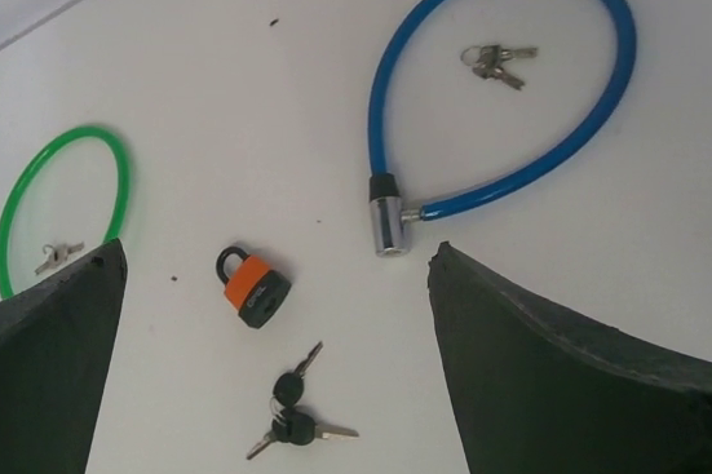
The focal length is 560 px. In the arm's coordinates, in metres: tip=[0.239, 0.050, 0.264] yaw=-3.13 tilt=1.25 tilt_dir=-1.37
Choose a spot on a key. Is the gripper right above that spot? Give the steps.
Key: pixel (291, 382)
Going straight down, the gripper lands at: (469, 321)
Gap right in the image ≈ -0.132 m
Gap up in the image ≈ -0.039 m
Image right, in the arm's axes = (cos(yaw), sin(yaw)) = (cos(-3.13), sin(-3.13)) = (-1.000, -0.012)
Image up, in the arm's axes = (-sin(yaw), cos(yaw)) = (0.012, -1.000)
Move = gap right × image right + gap up × image up = -0.132 × (-1.000, -0.012) + (-0.039) × (0.012, -1.000) = (0.132, 0.041) m
Goal = tip + move = (0.239, 0.050) + (0.132, 0.041) = (0.371, 0.091) m
Length of the move = √(0.132² + 0.041²) = 0.138 m
Lined up (within 0.02 m)? 0.138 ≥ 0.02, so no
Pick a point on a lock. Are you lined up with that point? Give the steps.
Lock: pixel (256, 287)
Going straight down, the gripper lands at: (469, 321)
Gap right in the image ≈ -0.154 m
Gap up in the image ≈ 0.031 m
Image right, in the arm's axes = (cos(yaw), sin(yaw)) = (cos(-3.13), sin(-3.13)) = (-1.000, -0.012)
Image up, in the arm's axes = (-sin(yaw), cos(yaw)) = (0.012, -1.000)
Move = gap right × image right + gap up × image up = -0.154 × (-1.000, -0.012) + 0.031 × (0.012, -1.000) = (0.154, -0.029) m
Goal = tip + move = (0.239, 0.050) + (0.154, -0.029) = (0.393, 0.021) m
Length of the move = √(0.154² + (-0.029)²) = 0.157 m
Lined up (within 0.02 m)? 0.157 ≥ 0.02, so no
